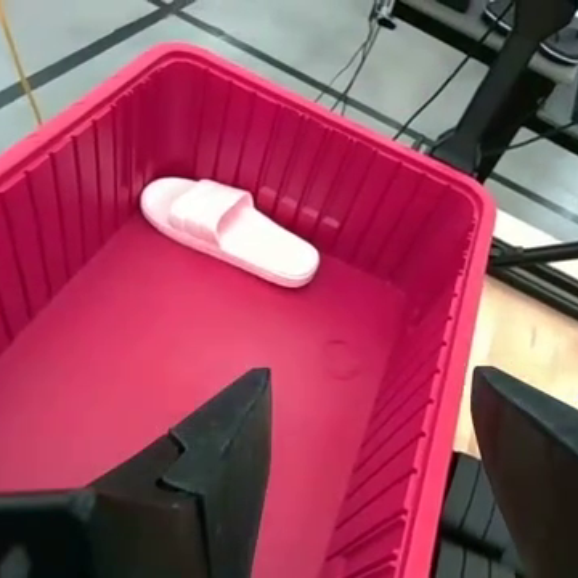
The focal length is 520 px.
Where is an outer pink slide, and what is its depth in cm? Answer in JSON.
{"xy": [203, 211], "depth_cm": 64.7}
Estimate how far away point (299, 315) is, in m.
0.651
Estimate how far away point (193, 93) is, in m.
0.636
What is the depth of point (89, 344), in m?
0.546
